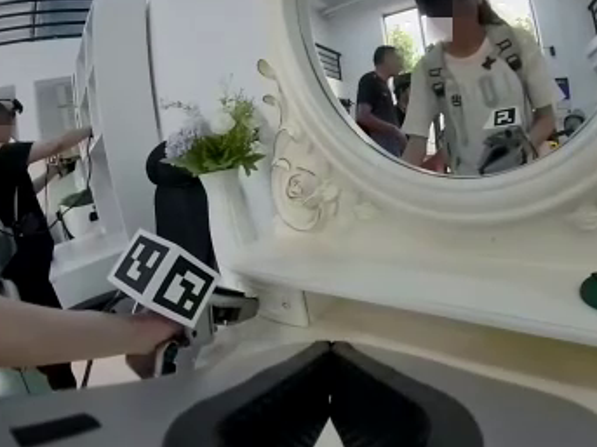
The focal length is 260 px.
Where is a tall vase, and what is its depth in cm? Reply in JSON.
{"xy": [228, 218], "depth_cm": 46.8}
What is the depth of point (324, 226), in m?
0.431
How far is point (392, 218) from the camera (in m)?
0.352
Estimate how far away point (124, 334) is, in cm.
21.4
